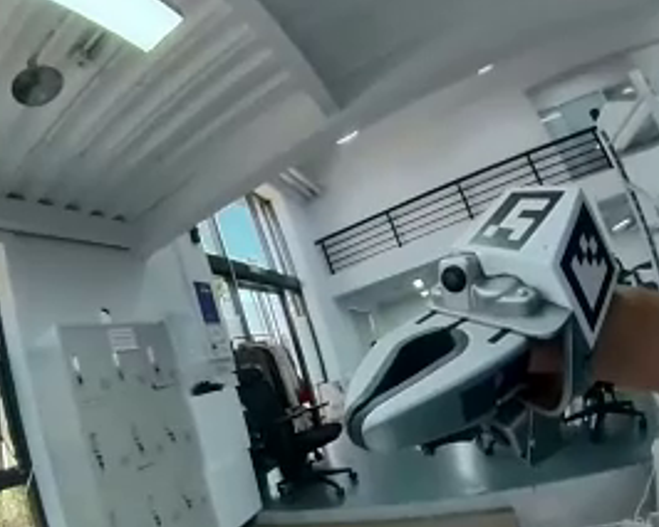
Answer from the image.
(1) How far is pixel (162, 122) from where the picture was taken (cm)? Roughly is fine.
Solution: 251 cm
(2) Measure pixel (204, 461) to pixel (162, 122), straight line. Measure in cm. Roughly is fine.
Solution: 259 cm
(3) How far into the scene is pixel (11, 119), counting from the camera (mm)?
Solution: 1723 mm
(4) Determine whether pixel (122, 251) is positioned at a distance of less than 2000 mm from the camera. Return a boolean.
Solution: False
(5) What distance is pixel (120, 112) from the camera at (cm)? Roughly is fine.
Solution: 221 cm
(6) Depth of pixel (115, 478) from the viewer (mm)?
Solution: 1713 mm
